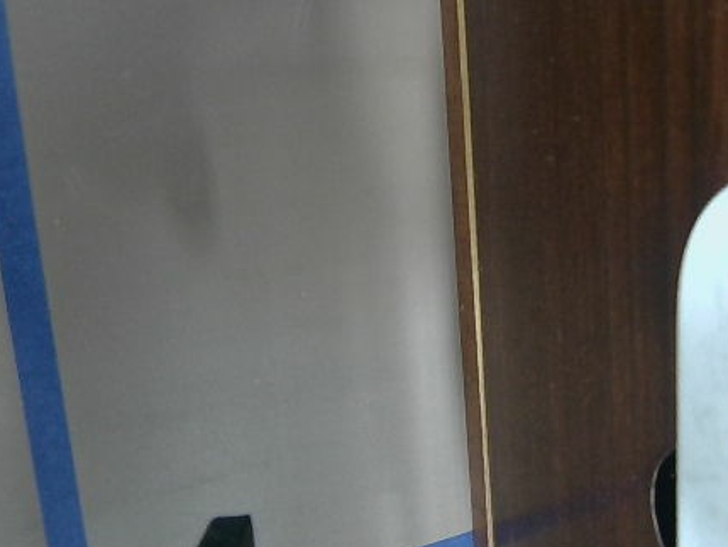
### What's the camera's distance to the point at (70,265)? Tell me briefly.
Approximately 0.223m.

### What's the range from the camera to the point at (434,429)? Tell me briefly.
Roughly 0.275m.

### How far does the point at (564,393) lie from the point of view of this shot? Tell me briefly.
The depth is 0.217m.

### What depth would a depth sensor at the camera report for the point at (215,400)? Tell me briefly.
It's 0.245m away.

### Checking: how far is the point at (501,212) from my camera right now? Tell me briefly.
Close to 0.233m.

